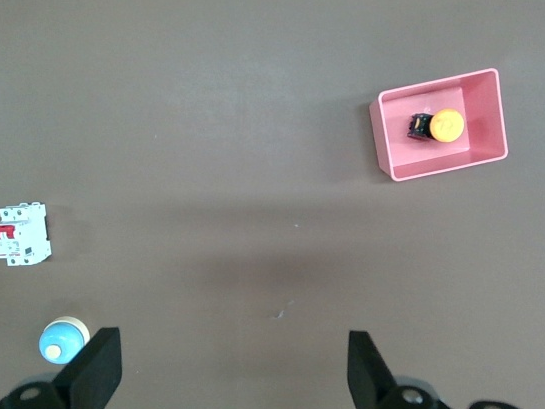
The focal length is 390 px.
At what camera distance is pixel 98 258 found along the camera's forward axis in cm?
54.7

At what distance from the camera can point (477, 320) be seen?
22.80 inches

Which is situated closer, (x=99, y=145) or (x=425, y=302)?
(x=99, y=145)

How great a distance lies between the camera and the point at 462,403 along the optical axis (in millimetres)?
599

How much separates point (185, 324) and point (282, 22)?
0.44m

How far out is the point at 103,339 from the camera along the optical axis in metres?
0.14

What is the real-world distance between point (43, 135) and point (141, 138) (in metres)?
0.14

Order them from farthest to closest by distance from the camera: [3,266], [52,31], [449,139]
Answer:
1. [3,266]
2. [52,31]
3. [449,139]

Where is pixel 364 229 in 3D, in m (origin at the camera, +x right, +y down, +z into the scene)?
(0.130, 0.035, 0.553)

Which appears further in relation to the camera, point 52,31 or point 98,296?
point 98,296

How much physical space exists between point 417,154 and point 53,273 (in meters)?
0.54

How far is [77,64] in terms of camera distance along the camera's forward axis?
1.662ft

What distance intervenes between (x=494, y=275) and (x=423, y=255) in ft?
0.36

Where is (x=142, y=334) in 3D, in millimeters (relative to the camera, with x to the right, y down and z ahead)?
(-192, 192, 567)

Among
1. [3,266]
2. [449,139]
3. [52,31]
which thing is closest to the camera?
[449,139]

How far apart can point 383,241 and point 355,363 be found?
44.0 cm

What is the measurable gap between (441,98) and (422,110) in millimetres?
30

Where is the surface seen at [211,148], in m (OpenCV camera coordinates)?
(-0.084, -0.077, 0.529)

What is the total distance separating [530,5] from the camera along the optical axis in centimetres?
51.4

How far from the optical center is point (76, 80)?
1.672 ft

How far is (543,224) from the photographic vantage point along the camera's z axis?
0.56 m

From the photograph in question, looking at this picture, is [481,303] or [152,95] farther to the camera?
[481,303]

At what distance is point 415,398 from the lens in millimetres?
105
